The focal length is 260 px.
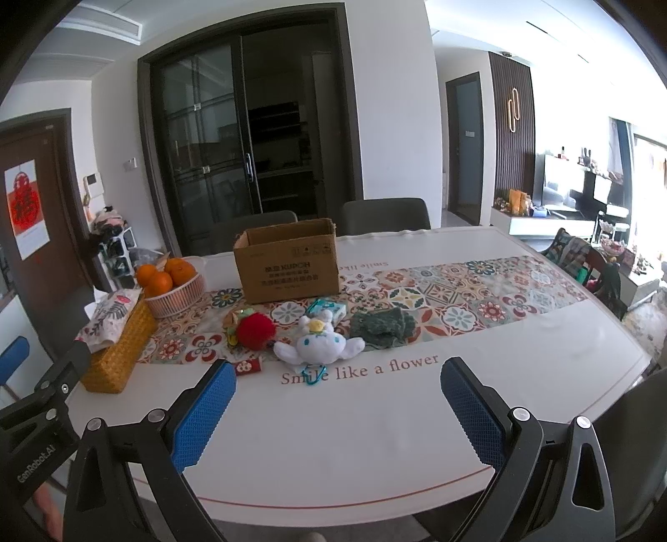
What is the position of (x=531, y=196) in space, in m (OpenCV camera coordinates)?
(2.447, -1.144, 2.415)

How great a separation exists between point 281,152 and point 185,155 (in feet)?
6.837

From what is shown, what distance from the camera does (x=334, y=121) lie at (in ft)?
5.188

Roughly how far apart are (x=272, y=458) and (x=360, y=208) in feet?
2.983

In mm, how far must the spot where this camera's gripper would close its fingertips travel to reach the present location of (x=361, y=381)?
295

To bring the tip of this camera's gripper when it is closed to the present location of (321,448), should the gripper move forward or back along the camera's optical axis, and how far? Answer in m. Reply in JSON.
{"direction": "forward", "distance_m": 0.171}

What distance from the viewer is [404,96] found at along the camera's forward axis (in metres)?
1.312

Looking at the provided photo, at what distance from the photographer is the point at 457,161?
130.97 inches

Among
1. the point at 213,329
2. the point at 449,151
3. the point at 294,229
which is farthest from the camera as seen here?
the point at 449,151

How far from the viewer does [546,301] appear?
0.502 meters

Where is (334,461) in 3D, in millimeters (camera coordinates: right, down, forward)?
(-4, 230, 283)

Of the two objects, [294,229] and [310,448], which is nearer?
[310,448]

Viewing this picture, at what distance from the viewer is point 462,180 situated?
10.925 feet

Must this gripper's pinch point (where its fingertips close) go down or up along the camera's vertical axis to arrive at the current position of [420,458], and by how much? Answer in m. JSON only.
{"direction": "down", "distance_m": 0.189}

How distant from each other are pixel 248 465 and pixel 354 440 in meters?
0.154

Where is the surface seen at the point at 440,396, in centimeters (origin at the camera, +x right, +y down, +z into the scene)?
(15.9, 17.0, 35.1)

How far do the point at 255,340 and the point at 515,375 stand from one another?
47.9 centimetres

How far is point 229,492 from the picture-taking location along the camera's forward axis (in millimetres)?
237

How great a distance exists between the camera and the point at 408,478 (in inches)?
9.82

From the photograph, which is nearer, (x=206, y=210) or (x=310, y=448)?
(x=310, y=448)

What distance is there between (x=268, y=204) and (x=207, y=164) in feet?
6.226

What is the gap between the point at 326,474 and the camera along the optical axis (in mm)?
266

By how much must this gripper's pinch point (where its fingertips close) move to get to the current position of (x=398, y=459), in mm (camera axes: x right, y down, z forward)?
(78, 189, 145)

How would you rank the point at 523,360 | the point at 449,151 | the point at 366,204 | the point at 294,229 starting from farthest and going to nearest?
the point at 449,151 > the point at 366,204 > the point at 294,229 > the point at 523,360

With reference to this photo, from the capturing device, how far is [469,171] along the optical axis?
3.060 metres

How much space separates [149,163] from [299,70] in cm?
130.6

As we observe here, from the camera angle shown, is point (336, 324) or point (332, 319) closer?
point (332, 319)
